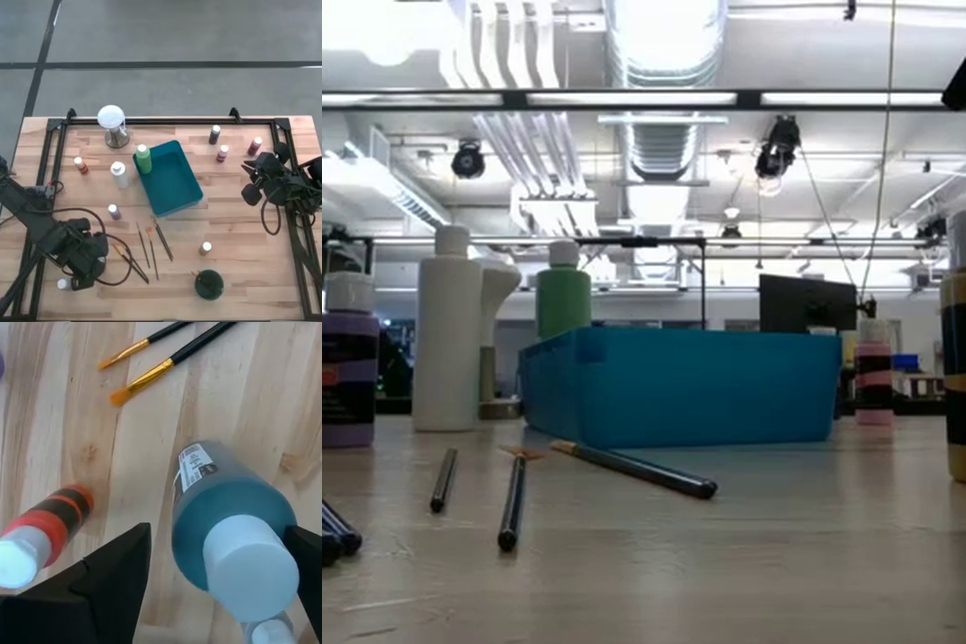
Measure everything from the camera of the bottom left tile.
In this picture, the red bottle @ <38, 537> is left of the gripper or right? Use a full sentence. In this image, the red bottle @ <38, 537> sits on the gripper's left.
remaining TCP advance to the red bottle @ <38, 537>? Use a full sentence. The forward offset of the red bottle @ <38, 537> from the gripper's fingertips along the gripper's pointing direction is 4.0 centimeters.
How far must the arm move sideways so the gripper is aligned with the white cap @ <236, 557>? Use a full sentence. The sideways correction needed to align the end effector with the white cap @ <236, 557> is 0.2 centimeters to the right.
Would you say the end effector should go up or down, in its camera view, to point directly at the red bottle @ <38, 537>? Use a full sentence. Per the wrist feed, pointing the jaws at the red bottle @ <38, 537> needs a move down.
